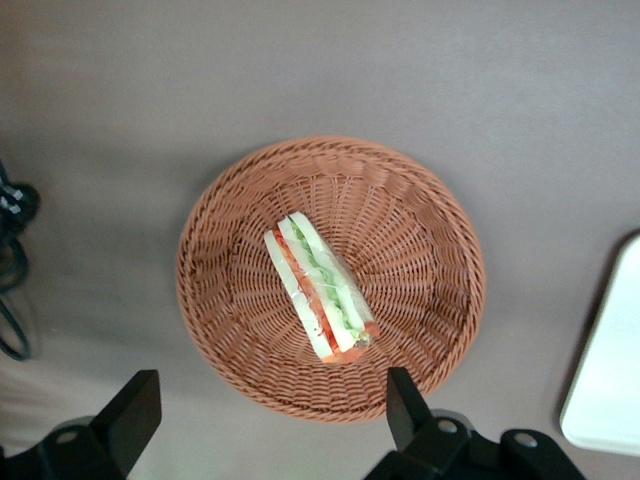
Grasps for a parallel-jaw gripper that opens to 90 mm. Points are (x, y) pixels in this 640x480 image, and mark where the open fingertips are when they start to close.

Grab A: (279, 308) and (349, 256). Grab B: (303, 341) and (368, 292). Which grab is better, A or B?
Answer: B

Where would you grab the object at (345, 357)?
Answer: [[296, 337], [373, 290]]

